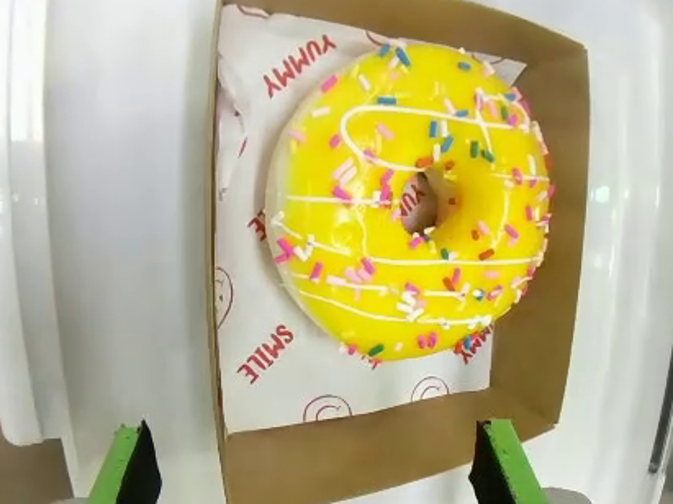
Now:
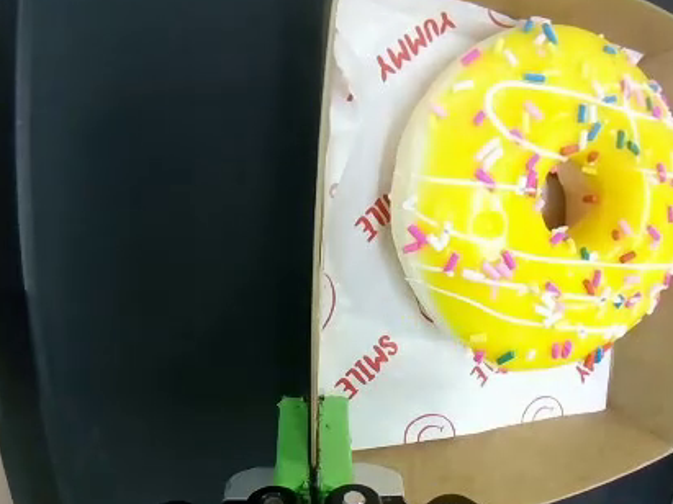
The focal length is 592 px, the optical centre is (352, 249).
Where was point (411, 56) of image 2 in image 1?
moved
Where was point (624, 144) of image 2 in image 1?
moved
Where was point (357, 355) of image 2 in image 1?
moved
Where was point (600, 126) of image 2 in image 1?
moved
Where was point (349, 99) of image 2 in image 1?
moved
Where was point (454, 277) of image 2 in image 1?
moved
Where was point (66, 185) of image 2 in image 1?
out of view
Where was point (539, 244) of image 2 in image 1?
moved
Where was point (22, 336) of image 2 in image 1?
out of view
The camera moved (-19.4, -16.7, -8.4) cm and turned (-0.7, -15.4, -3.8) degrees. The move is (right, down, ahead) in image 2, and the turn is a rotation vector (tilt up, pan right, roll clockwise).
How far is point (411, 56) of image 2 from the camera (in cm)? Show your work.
Same point in image 1: it moved, so can't triangulate
Depth by eye ≈ 14.6 cm
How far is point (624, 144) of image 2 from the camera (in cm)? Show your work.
Same point in image 1: it moved, so can't triangulate
Depth by eye ≈ 13.7 cm
